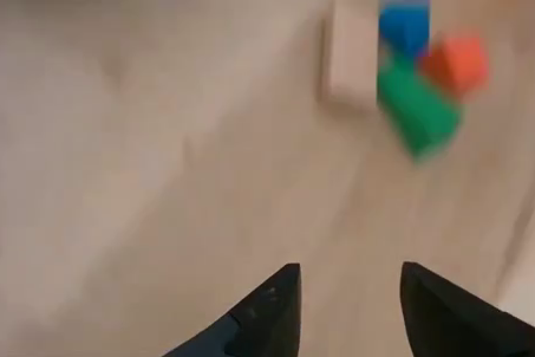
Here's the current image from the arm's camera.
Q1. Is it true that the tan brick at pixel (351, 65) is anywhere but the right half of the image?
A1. no

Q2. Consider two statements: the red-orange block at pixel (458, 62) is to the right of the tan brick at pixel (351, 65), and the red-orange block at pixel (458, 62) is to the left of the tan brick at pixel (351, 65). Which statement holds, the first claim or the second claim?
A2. the first claim

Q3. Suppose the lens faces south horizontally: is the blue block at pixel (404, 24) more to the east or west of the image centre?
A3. west

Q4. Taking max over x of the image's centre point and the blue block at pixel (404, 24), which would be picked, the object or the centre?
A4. the object

